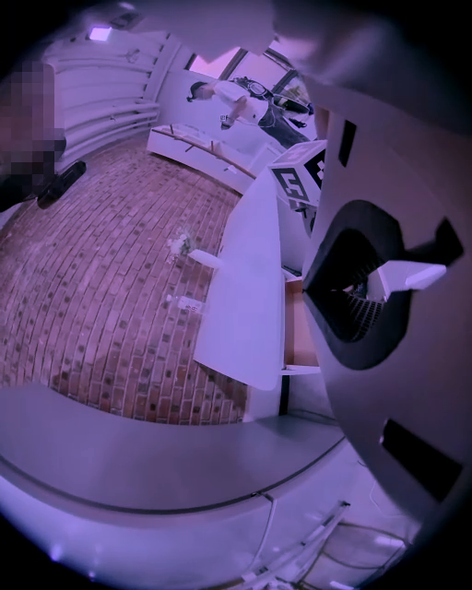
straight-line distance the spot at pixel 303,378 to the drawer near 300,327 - 653mm
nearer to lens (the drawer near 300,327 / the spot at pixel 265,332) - The spot at pixel 265,332
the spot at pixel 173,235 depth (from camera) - 900mm
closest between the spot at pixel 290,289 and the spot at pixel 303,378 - The spot at pixel 290,289
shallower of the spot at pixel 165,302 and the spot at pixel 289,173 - The spot at pixel 289,173
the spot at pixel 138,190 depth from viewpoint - 857mm
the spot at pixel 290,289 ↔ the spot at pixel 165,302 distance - 652mm
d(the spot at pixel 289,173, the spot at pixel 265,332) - 284mm
